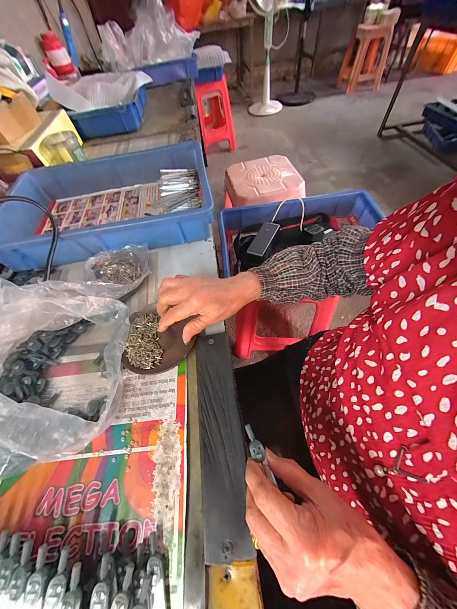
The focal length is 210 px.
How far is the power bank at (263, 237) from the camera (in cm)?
59.0
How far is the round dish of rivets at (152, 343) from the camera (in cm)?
32.1
